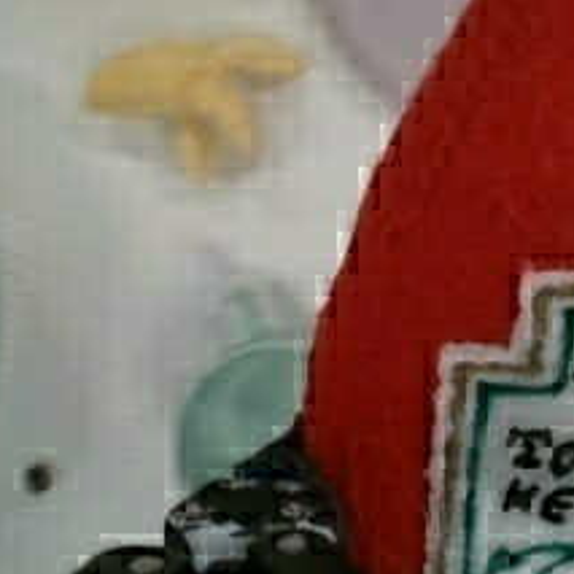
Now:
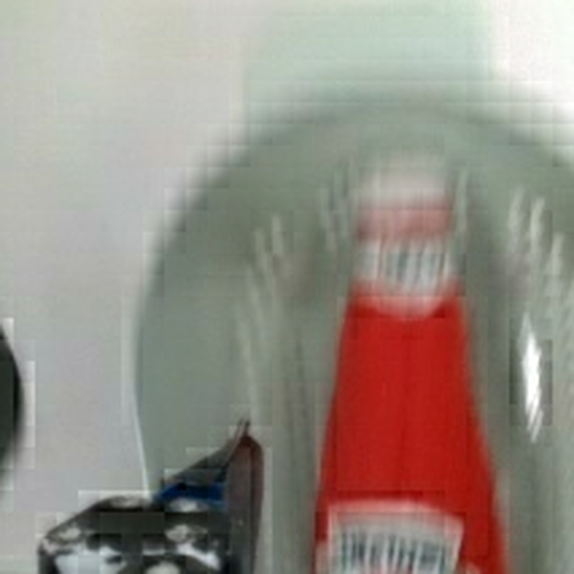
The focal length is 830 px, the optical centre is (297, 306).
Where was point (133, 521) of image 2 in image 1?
on the gripper
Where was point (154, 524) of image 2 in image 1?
on the gripper
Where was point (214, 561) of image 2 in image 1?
on the gripper
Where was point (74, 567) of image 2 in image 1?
on the gripper
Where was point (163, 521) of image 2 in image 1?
on the gripper
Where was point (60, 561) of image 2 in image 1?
on the gripper
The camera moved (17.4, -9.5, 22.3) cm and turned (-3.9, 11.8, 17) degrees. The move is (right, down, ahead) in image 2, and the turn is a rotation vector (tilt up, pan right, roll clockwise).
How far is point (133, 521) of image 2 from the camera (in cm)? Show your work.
Match in image 1: it moves with the camera, so can't triangulate
Estimated depth ≈ 11.6 cm
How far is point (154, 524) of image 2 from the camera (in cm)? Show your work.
Match in image 1: it moves with the camera, so can't triangulate
Estimated depth ≈ 11.6 cm
